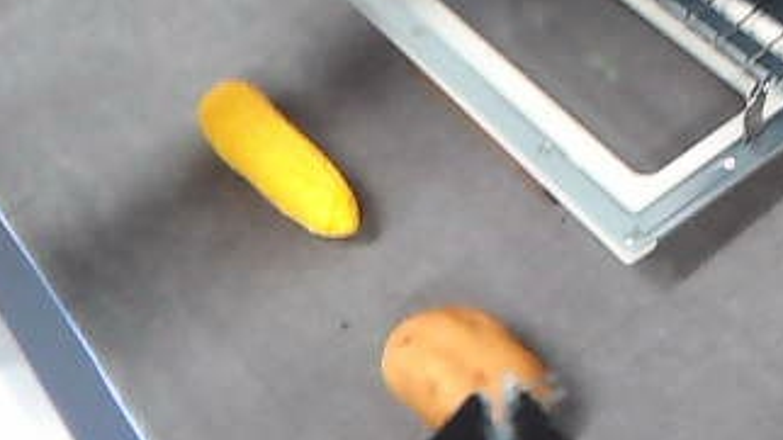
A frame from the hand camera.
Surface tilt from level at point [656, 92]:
1°
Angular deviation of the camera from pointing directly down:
34°
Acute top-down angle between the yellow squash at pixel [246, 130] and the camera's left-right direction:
51°
